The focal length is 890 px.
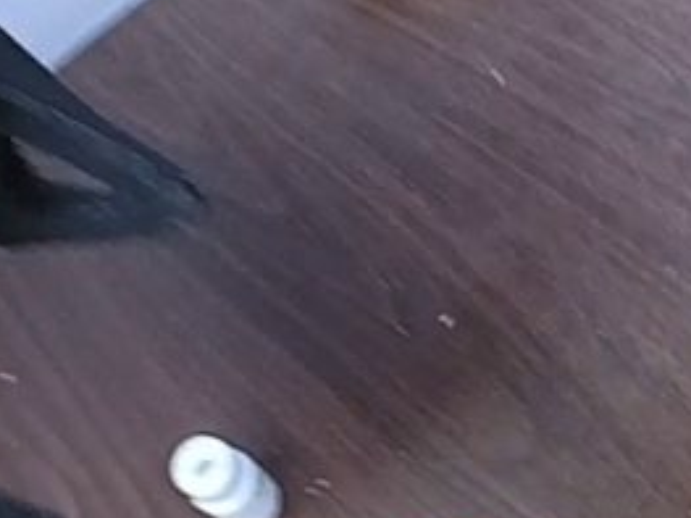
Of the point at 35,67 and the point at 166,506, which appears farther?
the point at 166,506

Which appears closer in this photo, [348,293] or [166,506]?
[166,506]

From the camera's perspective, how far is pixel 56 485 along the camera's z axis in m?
0.426

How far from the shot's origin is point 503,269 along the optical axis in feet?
1.366

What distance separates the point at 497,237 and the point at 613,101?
103 mm

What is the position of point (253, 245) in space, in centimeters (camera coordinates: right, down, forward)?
(-4.8, -0.7, 46.8)

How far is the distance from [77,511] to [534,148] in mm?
293

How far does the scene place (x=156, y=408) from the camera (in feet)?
1.418

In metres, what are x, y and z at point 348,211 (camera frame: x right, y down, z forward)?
(0.001, -0.024, 0.461)

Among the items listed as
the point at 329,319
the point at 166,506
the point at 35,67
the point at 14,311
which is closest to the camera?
the point at 35,67

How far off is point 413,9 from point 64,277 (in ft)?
0.857

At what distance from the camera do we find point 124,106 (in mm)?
563

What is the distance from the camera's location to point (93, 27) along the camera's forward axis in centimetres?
68.3

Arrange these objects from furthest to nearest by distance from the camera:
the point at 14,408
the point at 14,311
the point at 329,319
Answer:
the point at 14,311 > the point at 14,408 > the point at 329,319

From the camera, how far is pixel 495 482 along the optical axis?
36.1 centimetres

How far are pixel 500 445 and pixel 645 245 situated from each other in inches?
4.63

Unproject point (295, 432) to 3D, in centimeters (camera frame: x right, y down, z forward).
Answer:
(-2.3, 7.8, 40.2)

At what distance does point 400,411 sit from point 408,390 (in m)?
0.011

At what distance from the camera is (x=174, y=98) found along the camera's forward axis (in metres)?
0.553

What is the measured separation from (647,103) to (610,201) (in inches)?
2.62

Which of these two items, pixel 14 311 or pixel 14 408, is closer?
pixel 14 408

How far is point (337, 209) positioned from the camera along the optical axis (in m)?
0.465

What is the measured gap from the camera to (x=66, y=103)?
0.210m
